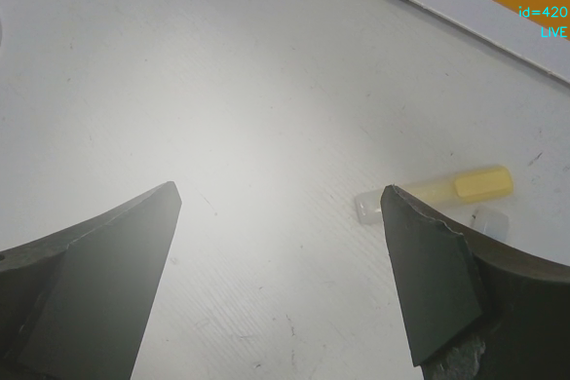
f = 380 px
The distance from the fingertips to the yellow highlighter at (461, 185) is 18.5 cm.
